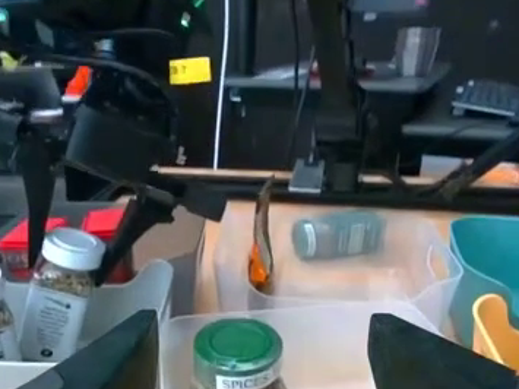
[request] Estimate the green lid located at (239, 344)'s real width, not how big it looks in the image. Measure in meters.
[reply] Approximately 0.043 m.
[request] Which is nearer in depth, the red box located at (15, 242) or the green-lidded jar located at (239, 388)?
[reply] The green-lidded jar sits closer.
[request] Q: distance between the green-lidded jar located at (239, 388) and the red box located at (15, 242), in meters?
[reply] About 0.270 m.
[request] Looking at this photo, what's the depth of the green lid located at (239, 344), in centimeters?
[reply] It's roughly 23.3 cm from the lens.
